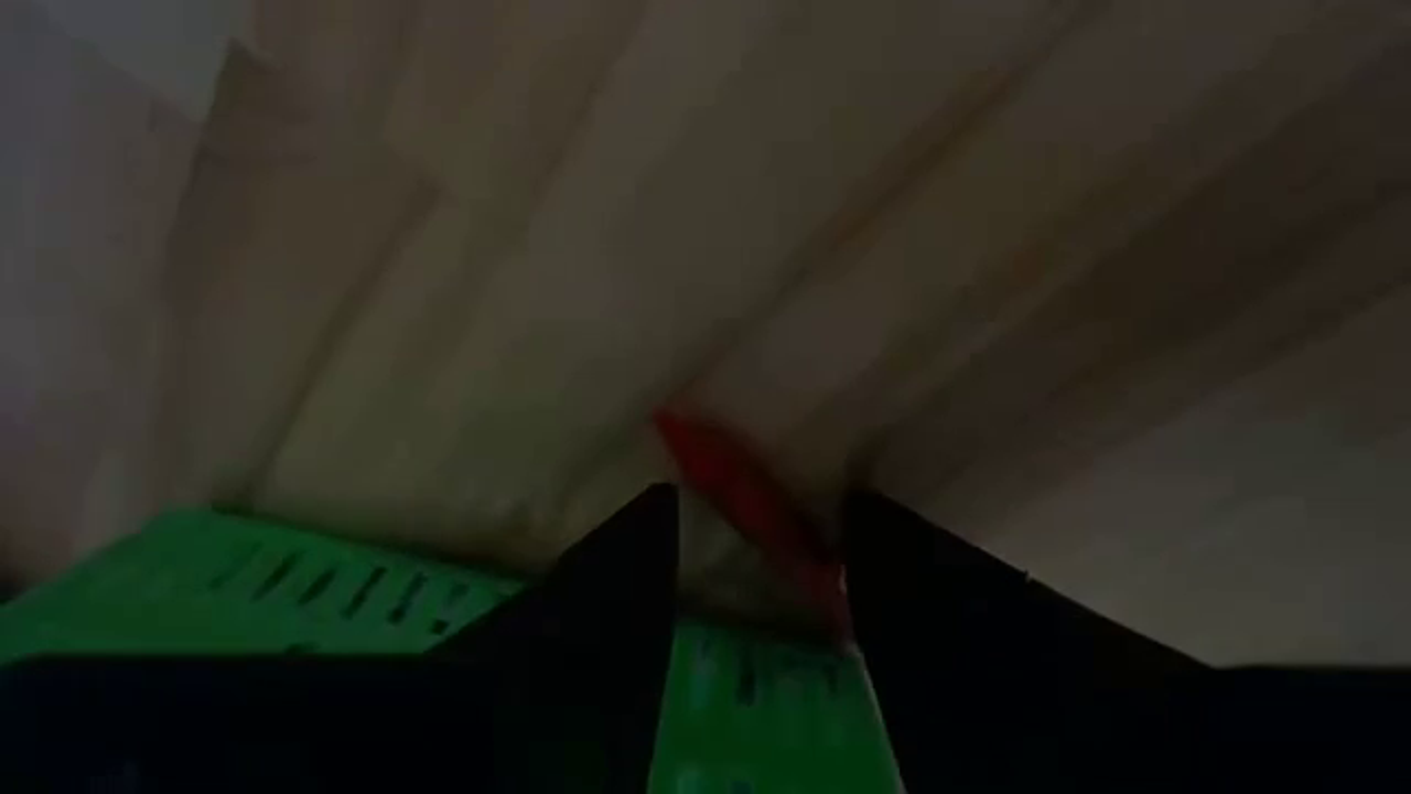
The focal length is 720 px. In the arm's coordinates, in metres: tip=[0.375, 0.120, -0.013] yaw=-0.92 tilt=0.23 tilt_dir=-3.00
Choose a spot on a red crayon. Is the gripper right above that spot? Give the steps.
Red crayon: pixel (739, 499)
Spot straight below the gripper: (776, 528)
Gap right in the picture ~ -0.006 m
Gap up in the picture ~ 0.009 m
Picture right, in the arm's axes = (cos(yaw), sin(yaw)) = (cos(-0.92), sin(-0.92)) = (0.606, -0.796)
Picture up, in the arm's axes = (-sin(yaw), cos(yaw)) = (0.796, 0.606)
Move = gap right * picture right + gap up * picture up = -0.006 * (0.606, -0.796) + 0.009 * (0.796, 0.606) = (0.004, 0.010) m
Goal = tip + move = (0.375, 0.120) + (0.004, 0.010) = (0.379, 0.130) m
Distance to move = sqrt(0.004**2 + 0.010**2) = 0.011 m
Lined up (within 0.02 m)? 0.011 < 0.02, so yes
